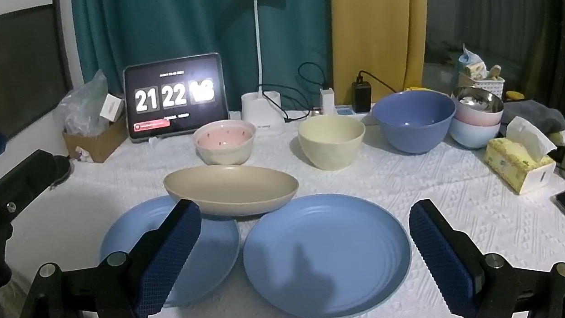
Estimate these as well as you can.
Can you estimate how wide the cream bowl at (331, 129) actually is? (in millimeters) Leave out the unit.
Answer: 102
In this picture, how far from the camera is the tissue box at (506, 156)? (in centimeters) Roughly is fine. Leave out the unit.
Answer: 38
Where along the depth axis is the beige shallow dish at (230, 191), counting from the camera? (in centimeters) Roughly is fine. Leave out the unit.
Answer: 41
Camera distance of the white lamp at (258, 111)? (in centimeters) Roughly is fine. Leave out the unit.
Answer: 63
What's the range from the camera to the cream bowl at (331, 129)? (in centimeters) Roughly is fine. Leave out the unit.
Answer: 54
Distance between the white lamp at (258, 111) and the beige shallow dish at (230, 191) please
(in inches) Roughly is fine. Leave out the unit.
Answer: 10
